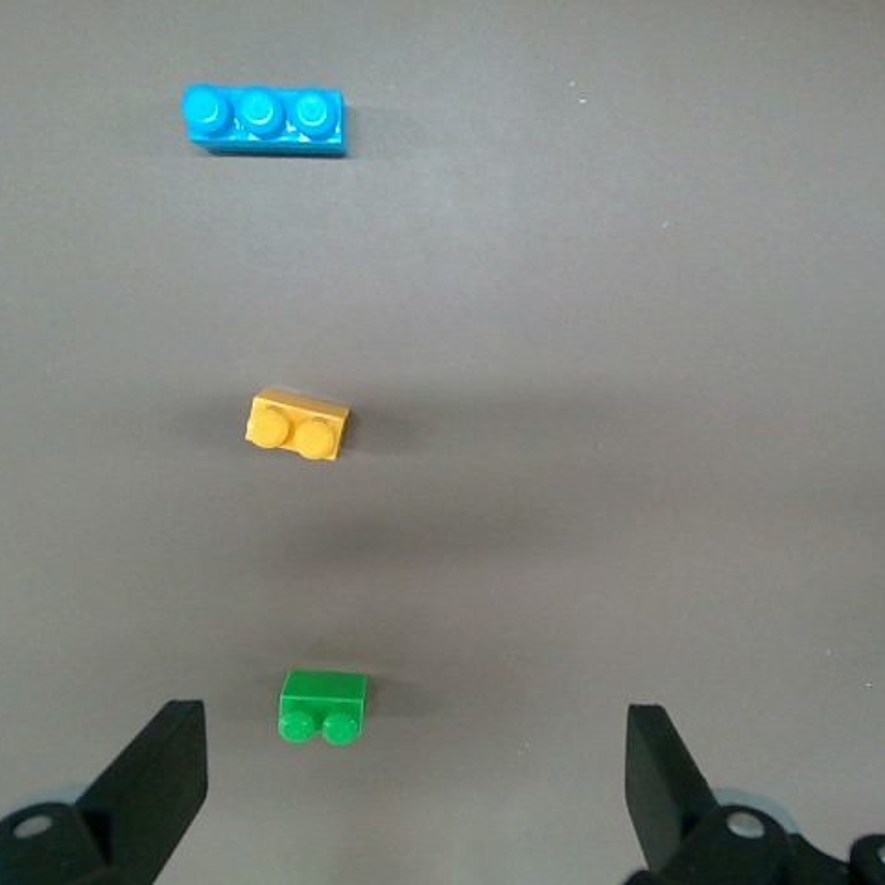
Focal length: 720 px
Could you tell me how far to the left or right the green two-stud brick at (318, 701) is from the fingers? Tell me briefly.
Approximately 101 mm to the left.
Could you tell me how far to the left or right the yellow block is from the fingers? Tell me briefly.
Approximately 106 mm to the left.
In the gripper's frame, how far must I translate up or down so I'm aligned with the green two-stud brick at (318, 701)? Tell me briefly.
Move the gripper 160 mm down.
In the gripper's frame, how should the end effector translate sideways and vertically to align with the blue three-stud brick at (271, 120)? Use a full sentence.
Move the gripper 108 mm to the left and 240 mm up.
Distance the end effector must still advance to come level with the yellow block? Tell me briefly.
Around 325 mm forward.
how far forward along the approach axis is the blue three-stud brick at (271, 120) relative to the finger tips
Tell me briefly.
Approx. 294 mm.
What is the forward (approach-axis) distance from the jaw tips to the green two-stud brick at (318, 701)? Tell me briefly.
Looks like 361 mm.
